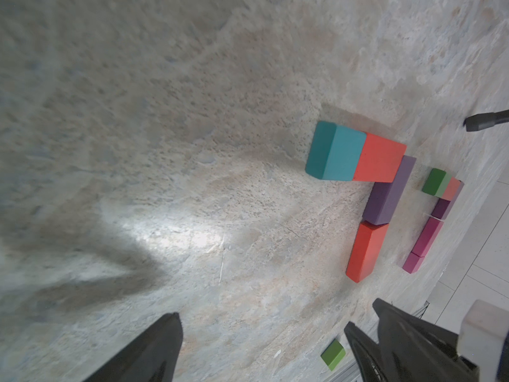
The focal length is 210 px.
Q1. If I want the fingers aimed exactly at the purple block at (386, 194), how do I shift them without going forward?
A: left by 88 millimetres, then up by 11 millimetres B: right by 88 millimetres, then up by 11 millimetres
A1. B

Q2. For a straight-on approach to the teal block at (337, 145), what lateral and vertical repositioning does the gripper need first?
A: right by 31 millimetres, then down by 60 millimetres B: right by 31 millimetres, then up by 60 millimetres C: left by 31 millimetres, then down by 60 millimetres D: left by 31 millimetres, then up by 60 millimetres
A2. B

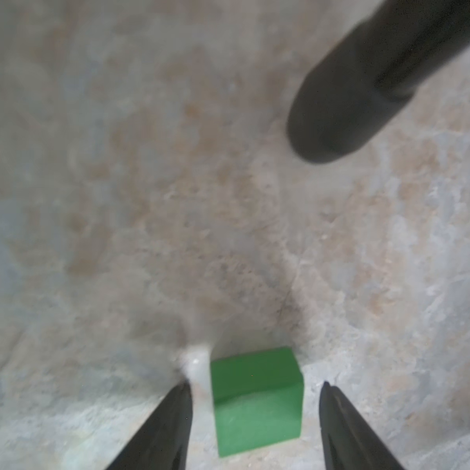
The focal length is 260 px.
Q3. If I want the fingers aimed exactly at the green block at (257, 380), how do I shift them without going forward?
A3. right by 0 millimetres, then up by 14 millimetres

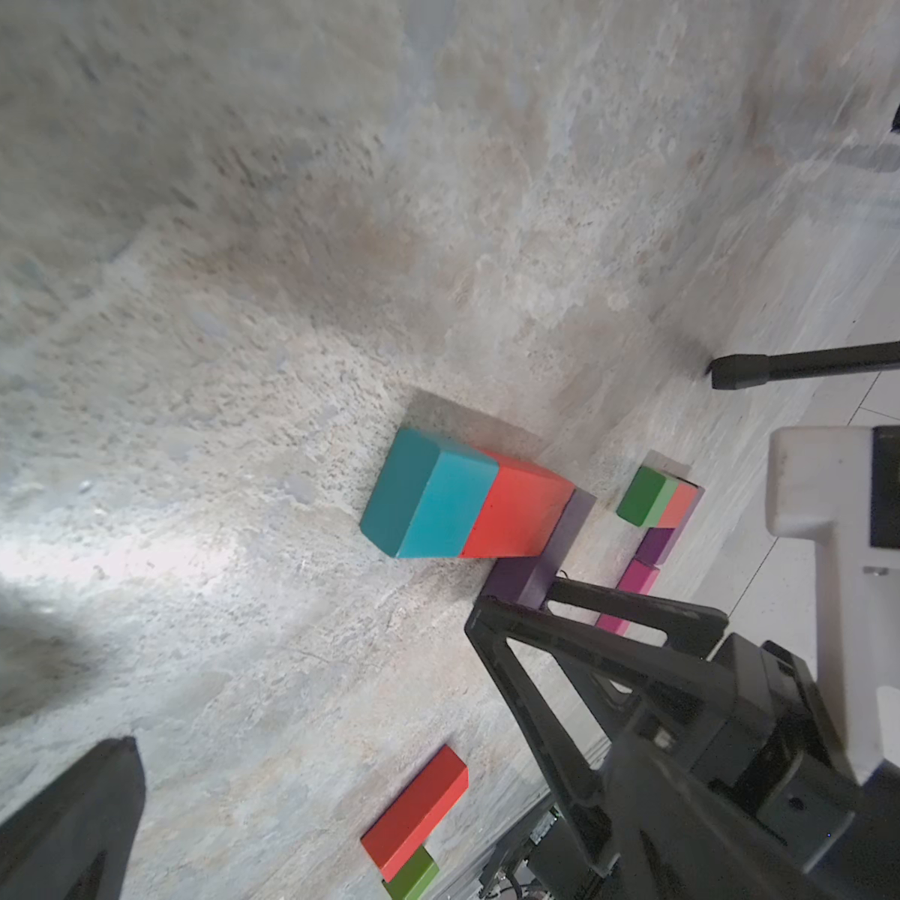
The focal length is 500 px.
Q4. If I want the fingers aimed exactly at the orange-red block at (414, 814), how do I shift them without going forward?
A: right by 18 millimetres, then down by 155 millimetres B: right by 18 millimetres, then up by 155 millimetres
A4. A

